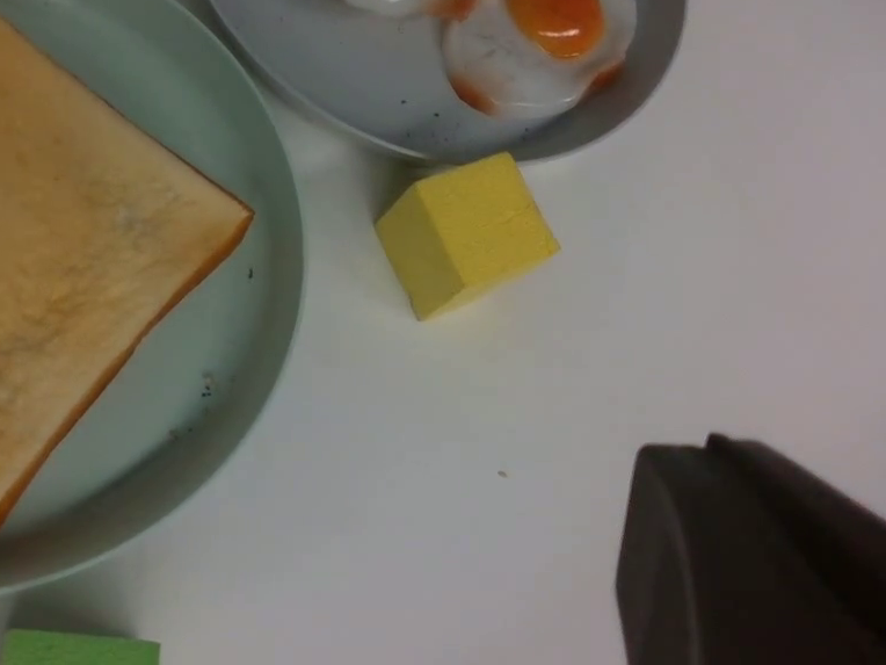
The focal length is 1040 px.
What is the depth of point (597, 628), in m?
0.311
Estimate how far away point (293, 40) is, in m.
0.344
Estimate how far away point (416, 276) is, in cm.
31.6
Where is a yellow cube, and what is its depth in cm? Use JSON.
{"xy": [465, 233], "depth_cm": 30.0}
